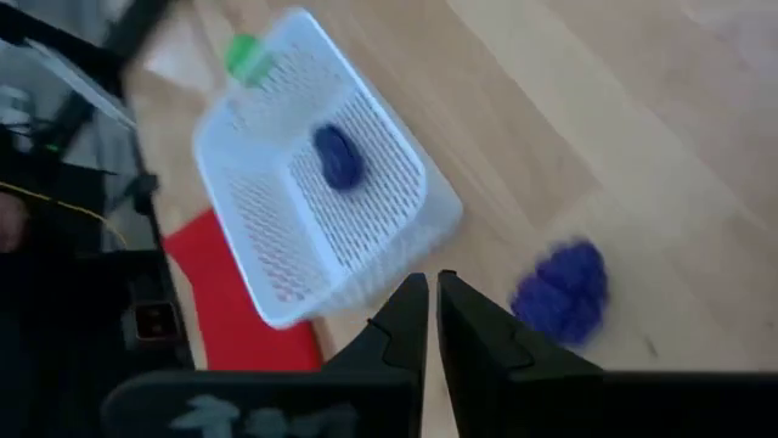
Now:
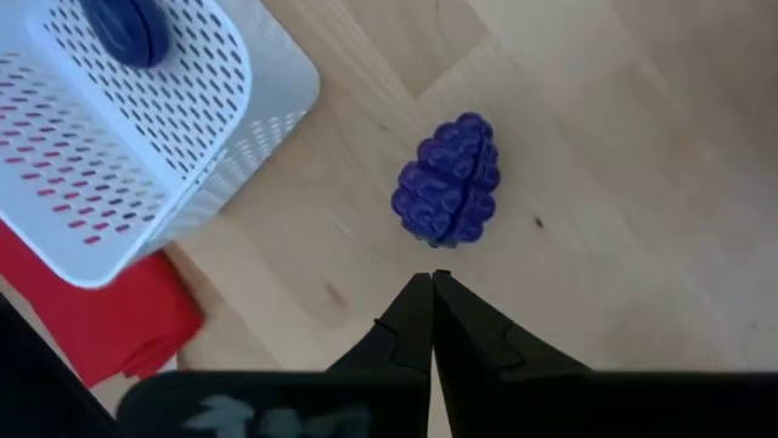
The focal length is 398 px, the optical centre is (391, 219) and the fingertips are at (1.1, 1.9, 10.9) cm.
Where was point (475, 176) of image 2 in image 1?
[585, 288]
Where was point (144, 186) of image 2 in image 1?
[317, 274]
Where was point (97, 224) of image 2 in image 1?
[287, 290]
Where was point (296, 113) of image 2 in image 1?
[441, 230]
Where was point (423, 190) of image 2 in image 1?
[538, 293]
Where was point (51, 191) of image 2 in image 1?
[267, 262]
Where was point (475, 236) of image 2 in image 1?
[583, 340]
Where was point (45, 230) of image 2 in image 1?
[260, 284]
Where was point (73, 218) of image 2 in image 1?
[276, 282]
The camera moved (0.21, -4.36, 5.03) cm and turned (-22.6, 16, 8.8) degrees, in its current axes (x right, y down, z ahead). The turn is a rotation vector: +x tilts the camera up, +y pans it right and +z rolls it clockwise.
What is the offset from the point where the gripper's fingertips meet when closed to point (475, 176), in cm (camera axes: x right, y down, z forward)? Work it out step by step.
In image 1: (585, 288)
Lens distortion: small
With the camera's turn undone = (585, 288) rotated by (22.6, -16, -8.8) degrees = (459, 109)
Disparity in y = 109 − 176 = -67 px
Pixels from centre = 109 − 219 = -110 px
Depth = (focal length × move down − pixels from centre × move ahead) / disparity = (398 × (-4.36) − (-110) × 5.03) / (-67) = (-1735.28 − (-553.3)) / (-67) = -1181.98 / (-67) = 17.6 cm
Right of the camera = (x − centre x) × depth / focal length = (475 − 391) × 17.6 / 398 = 3.7 cm
Down from the camera = (y − centre y) × depth / focal length = (176 − 219) × 17.6 / 398 = -1.9 cm
From the fingertips = (right, down, depth) − fingertips = (3.7, -1.9, 17.6) − (1.1, 1.9, 10.9) = (2.6, -3.8, 6.7) cm
If I closed now, would that point be between the fingertips? no
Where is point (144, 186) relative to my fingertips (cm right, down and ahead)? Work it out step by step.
In image 1: (317, 274)
Lens distortion: small
With the camera's turn undone = (317, 274) rotated by (22.6, -16, -8.8) degrees = (186, 133)
Disparity in y = 133 − 186 = -53 px
Pixels from centre = 133 − 219 = -86 px
Depth = (focal length × move down − pixels from centre × move ahead) / disparity = (398 × (-4.36) − (-86) × 5.03) / (-53) = (-1735.28 − (-432.58)) / (-53) = -1302.7 / (-53) = 24.6 cm
Right of the camera ≈ -15.5 cm
Down from the camera ≈ -2.1 cm
From the fingertips = (right, down, depth) − fingertips = (-15.5, -2.1, 24.6) − (1.1, 1.9, 10.9) = (-16.6, -4.0, 13.7) cm
If I closed now, would that point be between the fingertips? no
